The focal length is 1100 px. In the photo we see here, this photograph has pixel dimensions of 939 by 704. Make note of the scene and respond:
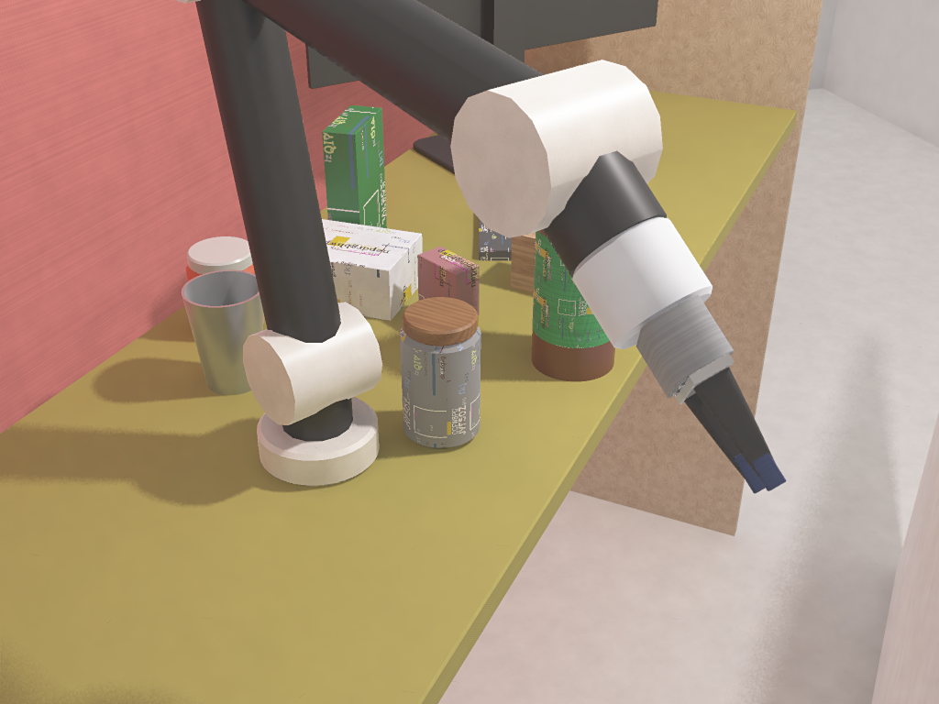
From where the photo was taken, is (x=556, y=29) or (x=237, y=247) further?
(x=556, y=29)

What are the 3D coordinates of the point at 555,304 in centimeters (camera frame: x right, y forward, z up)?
(8.5, 109.2, 4.7)

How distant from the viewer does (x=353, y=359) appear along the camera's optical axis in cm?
95.0

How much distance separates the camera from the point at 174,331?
1.217 metres

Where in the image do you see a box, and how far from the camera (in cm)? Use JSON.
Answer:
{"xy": [356, 167], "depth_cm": 127.9}

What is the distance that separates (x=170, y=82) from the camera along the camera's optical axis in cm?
142.2

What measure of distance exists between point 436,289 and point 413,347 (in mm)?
231

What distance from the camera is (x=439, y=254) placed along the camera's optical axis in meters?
1.202

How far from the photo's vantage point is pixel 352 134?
1.259 m

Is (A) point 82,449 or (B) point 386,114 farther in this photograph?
(B) point 386,114

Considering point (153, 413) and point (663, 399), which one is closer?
point (153, 413)

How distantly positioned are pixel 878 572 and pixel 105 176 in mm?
1706

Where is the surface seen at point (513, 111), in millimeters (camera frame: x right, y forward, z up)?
(24, 594, 130)

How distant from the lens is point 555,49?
2.004 m

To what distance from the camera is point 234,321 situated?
3.461 ft

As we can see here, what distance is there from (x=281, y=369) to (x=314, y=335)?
40 millimetres

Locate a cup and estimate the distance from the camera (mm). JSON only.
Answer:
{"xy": [223, 324], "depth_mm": 1054}

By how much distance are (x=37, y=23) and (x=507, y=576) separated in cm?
79.9

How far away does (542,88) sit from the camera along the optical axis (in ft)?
1.990
